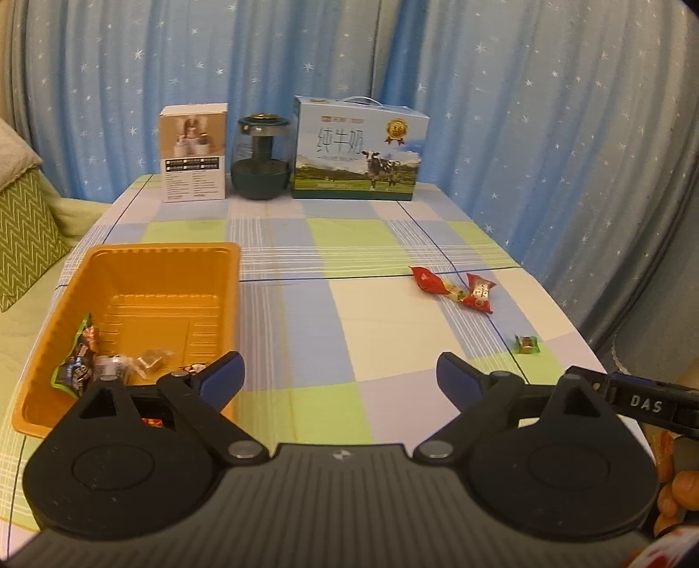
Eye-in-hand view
Measured point to point, the orange tray near x=109, y=262 and point x=174, y=445 are 39.9 centimeters apart.
From the viewpoint of this photo, the orange tray near x=109, y=262 is 34.8 centimeters away.
Measured from the camera, the farther of point x=174, y=445 and point x=174, y=263 is point x=174, y=263.
The distance between the lens and point x=201, y=34 is 67.0 centimeters.
The straight-line distance between point x=352, y=417 and point x=201, y=34 is 98.8 centimeters.
Given point x=352, y=417 and point x=593, y=119, the farther one from the lens is point x=593, y=119.
Point x=444, y=441 sits 6.2 centimeters from the camera.
The z-distance from the camera to point x=510, y=28 is 59.7 centimeters.
